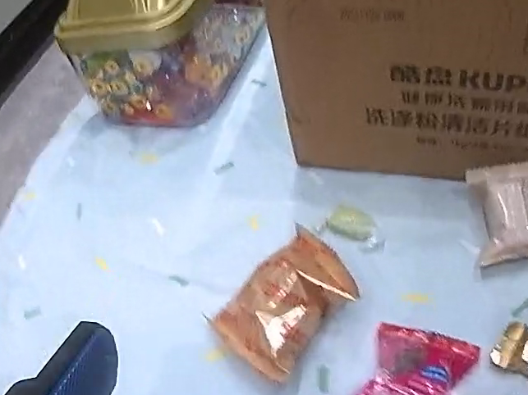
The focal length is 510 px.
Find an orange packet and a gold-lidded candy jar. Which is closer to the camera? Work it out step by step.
Orange packet: at (285, 311), depth ~ 25.1 cm
Gold-lidded candy jar: at (158, 12), depth ~ 32.7 cm
Depths: 25.1 < 32.7
Closer to the camera: orange packet
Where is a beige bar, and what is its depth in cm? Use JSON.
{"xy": [507, 213], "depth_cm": 27.8}
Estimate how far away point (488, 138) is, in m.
0.293
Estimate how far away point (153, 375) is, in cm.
26.5
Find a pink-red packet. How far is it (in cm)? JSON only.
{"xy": [404, 385], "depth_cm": 21.9}
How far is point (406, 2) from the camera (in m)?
0.234
